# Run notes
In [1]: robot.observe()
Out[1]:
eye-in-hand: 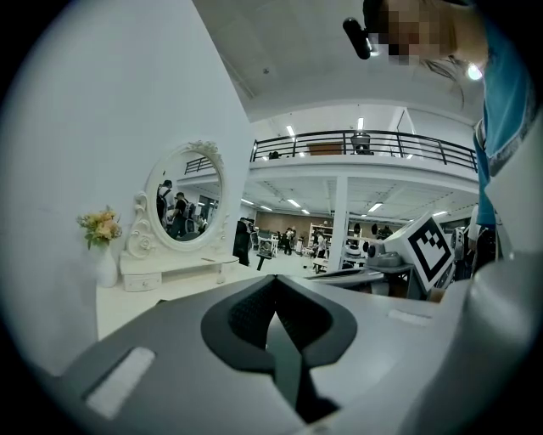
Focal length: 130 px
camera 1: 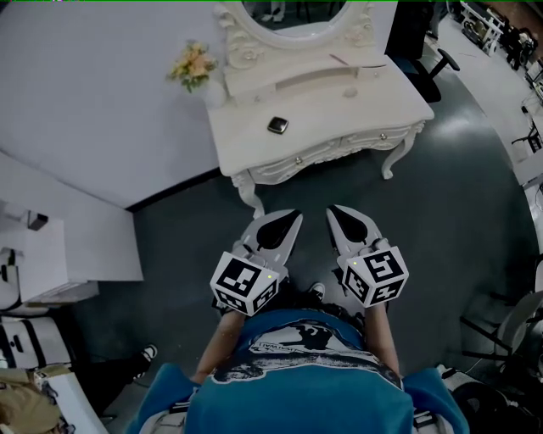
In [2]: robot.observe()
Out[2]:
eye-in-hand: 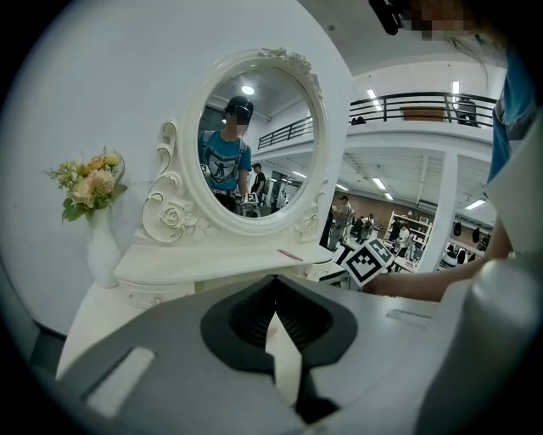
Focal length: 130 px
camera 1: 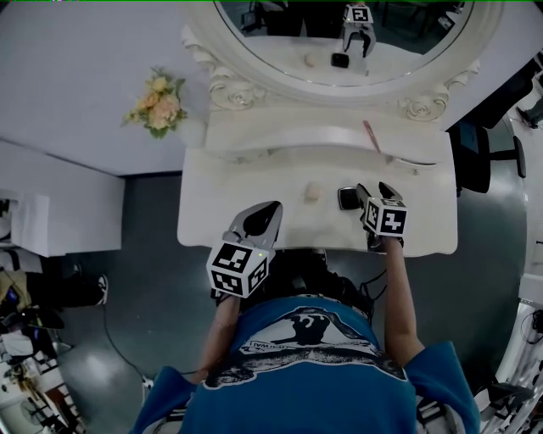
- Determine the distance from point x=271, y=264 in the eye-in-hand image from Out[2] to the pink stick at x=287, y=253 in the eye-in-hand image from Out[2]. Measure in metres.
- 0.11m.
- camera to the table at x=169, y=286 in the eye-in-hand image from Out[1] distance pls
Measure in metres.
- 0.48m.
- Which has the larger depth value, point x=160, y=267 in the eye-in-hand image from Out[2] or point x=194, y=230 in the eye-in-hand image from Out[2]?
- Point x=194, y=230 in the eye-in-hand image from Out[2].
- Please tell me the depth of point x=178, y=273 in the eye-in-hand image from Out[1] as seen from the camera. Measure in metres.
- 0.62m.
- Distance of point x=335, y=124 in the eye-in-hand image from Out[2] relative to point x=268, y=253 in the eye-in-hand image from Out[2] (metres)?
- 0.66m.
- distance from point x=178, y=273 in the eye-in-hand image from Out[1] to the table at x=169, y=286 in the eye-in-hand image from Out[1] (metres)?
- 0.15m.
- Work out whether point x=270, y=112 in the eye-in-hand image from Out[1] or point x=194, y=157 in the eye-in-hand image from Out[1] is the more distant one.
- Point x=270, y=112 in the eye-in-hand image from Out[1].
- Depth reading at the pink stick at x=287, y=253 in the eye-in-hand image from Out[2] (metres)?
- 0.45m.
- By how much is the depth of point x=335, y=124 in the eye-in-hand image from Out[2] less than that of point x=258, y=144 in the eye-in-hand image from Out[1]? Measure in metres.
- 3.18m.
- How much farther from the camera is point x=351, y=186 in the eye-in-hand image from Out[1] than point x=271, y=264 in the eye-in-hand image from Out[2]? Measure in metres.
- 2.46m.
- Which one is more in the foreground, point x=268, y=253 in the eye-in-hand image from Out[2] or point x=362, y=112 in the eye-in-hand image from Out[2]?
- Point x=268, y=253 in the eye-in-hand image from Out[2].
